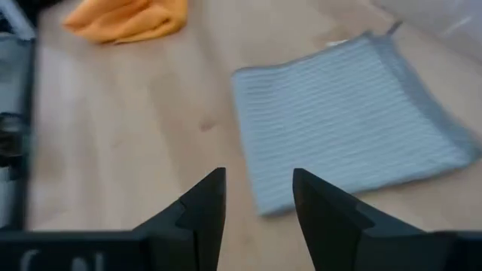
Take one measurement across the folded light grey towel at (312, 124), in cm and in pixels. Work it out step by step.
Physical size ≈ 20.9 cm
Edge pixels: (241, 142), (433, 96)
Size in the image = √((433 − 241)² + (142 − 96)²) = 197 px
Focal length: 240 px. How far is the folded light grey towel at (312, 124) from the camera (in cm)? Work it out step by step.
Depth = focal length × physical size / size in the image = 240 × 20.9 / 197 = 25.5 cm
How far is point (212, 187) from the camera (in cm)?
8.1
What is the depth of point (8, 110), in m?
0.410
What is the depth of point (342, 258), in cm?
6.7
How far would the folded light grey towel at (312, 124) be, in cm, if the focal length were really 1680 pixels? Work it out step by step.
Depth = focal length × physical size / size in the image = 1680 × 20.9 / 197 = 178.2 cm
